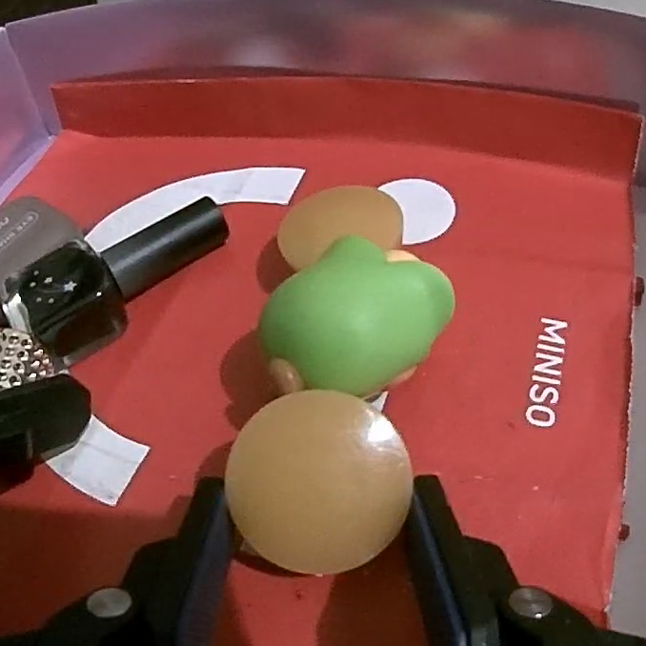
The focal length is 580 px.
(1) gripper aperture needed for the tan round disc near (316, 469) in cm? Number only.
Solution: 3.8
